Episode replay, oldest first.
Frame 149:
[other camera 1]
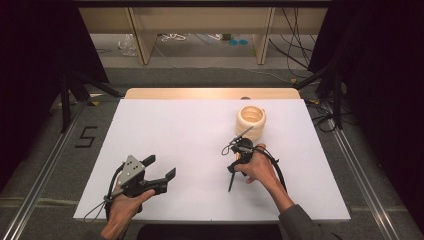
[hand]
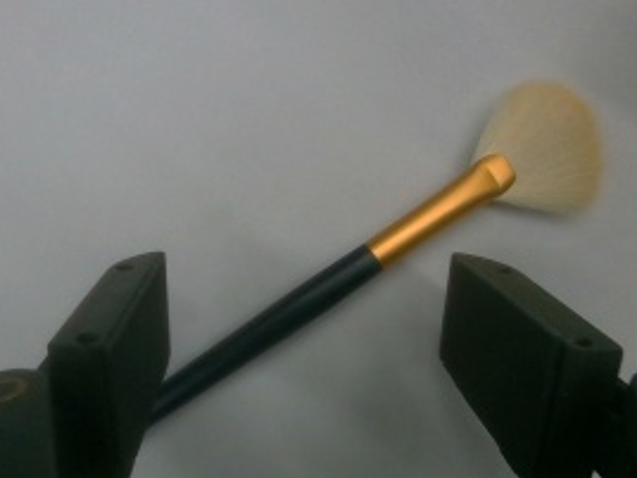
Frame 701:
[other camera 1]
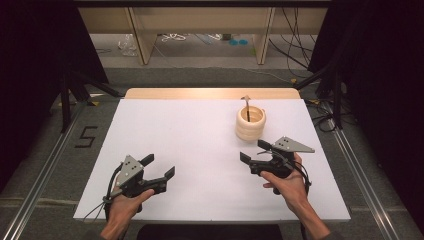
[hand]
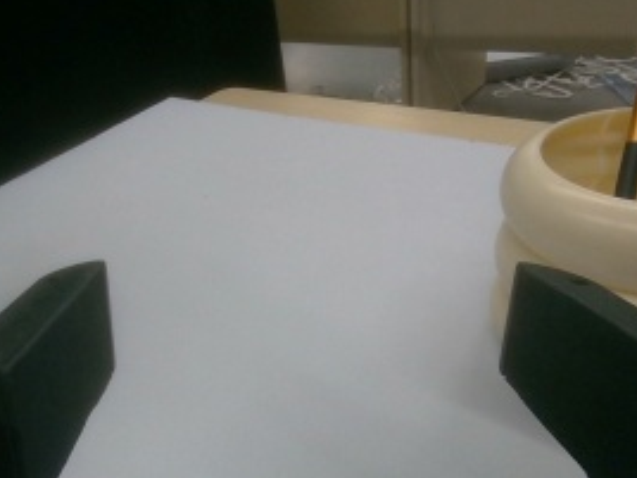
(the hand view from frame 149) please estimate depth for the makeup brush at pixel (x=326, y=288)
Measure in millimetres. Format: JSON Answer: {"estimate_mm": 117}
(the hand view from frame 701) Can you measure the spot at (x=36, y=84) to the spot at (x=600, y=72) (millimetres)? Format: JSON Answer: {"estimate_mm": 2279}
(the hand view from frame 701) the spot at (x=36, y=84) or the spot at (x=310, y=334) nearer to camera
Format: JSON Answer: {"estimate": "spot at (x=310, y=334)"}
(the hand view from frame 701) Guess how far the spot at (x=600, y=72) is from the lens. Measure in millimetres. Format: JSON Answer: {"estimate_mm": 2360}
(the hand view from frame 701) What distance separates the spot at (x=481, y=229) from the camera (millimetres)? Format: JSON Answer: {"estimate_mm": 351}
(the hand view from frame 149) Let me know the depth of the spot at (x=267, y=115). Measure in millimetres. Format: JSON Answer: {"estimate_mm": 126}
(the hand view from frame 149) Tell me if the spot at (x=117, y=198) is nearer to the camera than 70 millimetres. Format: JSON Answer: {"estimate": false}
